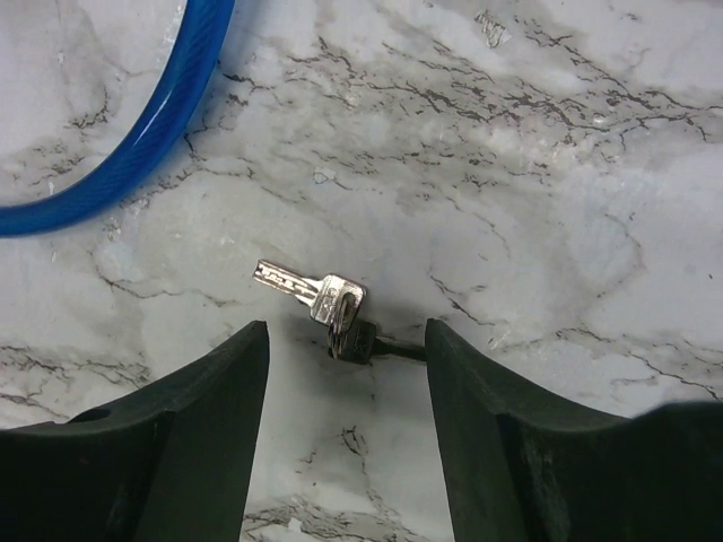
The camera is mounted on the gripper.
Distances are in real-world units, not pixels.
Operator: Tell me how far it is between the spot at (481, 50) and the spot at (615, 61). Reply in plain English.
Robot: They're about 4.0 centimetres apart.
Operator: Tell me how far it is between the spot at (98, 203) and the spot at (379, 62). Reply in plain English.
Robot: They're about 10.6 centimetres apart.
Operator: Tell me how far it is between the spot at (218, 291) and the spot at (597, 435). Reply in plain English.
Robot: They're about 14.5 centimetres apart.
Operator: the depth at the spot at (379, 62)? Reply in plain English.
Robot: The depth is 14.0 centimetres.
